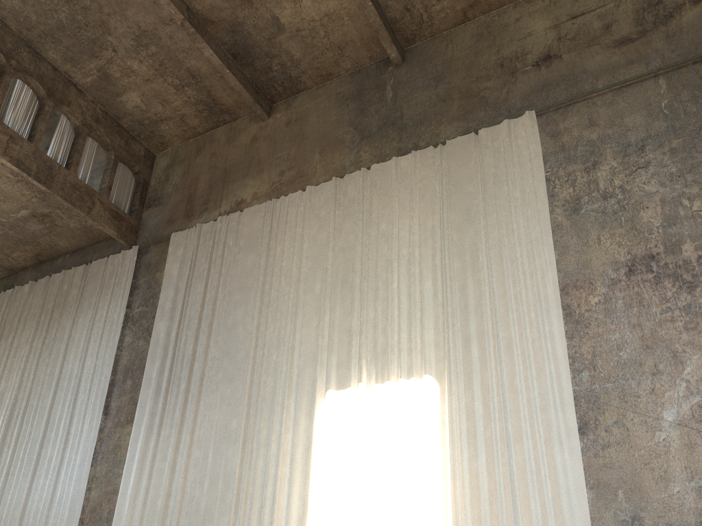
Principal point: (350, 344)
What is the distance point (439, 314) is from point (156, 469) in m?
5.49

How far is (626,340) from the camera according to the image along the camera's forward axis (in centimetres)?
759

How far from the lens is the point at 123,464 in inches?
435

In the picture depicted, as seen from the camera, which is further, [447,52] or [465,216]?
[447,52]

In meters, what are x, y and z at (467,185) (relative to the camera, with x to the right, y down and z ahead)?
(1.86, -2.54, 9.60)

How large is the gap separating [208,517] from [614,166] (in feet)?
26.4

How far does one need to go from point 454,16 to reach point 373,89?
6.39 ft

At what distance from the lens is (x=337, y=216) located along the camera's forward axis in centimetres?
1069

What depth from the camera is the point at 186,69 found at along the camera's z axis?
12.5 metres

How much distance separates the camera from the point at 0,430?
13.0m

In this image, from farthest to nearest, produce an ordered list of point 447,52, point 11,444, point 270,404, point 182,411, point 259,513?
point 11,444 > point 447,52 > point 182,411 > point 270,404 > point 259,513

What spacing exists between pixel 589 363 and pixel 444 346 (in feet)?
6.41

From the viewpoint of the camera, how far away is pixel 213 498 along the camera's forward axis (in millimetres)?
9531

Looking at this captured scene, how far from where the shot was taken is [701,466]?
665 cm

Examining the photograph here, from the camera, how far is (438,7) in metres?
11.1

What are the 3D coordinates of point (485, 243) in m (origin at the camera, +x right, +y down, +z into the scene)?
(2.00, -1.51, 8.99)

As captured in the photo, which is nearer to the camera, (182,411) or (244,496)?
(244,496)

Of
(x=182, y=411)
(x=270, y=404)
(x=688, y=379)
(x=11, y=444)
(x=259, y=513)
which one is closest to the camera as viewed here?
(x=688, y=379)

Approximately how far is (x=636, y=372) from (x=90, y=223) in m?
11.9

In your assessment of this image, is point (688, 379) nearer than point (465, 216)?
Yes

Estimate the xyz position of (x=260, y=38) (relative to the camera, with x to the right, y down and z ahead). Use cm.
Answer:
(-177, -600, 1182)

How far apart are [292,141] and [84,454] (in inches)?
293

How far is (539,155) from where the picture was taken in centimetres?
916
